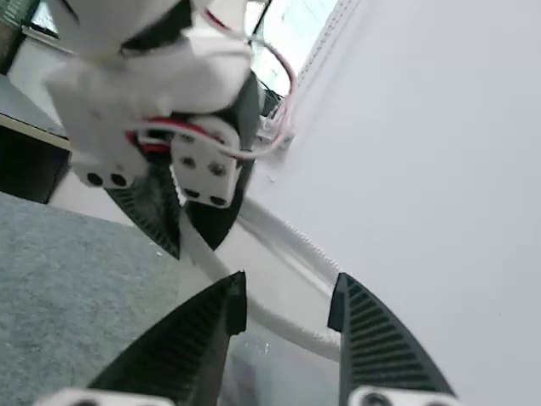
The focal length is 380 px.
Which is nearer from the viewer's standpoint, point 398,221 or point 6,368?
point 6,368

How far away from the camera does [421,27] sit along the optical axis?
508 millimetres

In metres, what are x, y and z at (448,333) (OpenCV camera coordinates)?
(0.189, 0.138, 0.406)

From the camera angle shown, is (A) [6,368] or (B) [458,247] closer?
(A) [6,368]

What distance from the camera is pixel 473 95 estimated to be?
0.45 metres

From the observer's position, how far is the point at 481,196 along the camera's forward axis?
41.9cm

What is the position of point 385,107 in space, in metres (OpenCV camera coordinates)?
(0.153, -0.127, 0.509)

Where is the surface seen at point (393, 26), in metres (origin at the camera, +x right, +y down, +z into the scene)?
(0.170, -0.244, 0.532)

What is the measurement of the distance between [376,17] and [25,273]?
536mm

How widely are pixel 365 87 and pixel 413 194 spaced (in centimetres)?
17.2

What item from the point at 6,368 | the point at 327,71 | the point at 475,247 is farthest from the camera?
the point at 327,71

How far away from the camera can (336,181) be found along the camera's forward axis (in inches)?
20.65

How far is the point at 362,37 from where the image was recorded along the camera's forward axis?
55.7cm

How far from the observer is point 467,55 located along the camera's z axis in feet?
1.52

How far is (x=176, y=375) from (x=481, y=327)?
0.40 m

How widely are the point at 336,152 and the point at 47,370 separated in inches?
16.04

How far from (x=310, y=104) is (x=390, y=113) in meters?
0.13

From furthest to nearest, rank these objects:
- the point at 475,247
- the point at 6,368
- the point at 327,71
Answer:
the point at 327,71 > the point at 475,247 > the point at 6,368

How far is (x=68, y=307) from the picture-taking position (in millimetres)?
340

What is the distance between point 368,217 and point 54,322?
0.35m

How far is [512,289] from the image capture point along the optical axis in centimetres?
38.3

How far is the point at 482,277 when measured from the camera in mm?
401

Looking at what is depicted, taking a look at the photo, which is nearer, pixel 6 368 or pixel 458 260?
pixel 6 368
